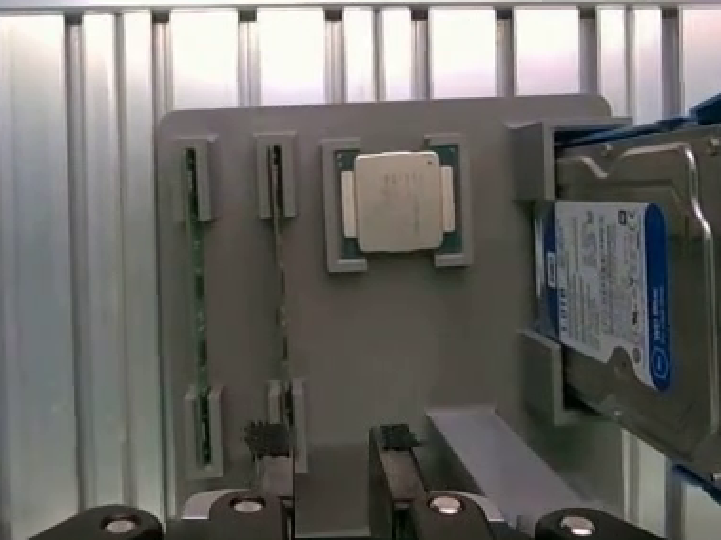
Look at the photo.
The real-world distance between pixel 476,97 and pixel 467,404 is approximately 0.141 meters.
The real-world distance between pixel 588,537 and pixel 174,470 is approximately 0.278 meters.
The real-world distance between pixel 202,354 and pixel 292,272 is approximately 0.054 meters.
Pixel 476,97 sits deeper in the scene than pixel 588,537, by 0.240 meters.
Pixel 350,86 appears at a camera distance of 0.343 meters.
